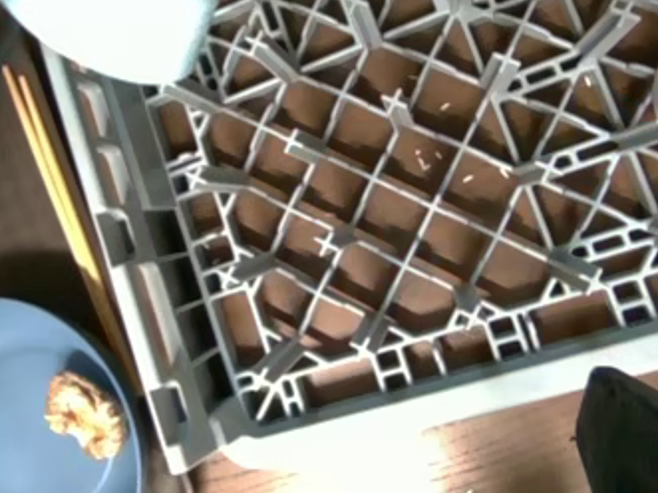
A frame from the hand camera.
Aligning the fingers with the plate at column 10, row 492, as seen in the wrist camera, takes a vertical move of thirty-one centimetres down.
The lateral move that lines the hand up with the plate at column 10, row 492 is seventeen centimetres to the left.
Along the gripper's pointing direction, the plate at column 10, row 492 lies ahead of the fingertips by twenty-five centimetres.
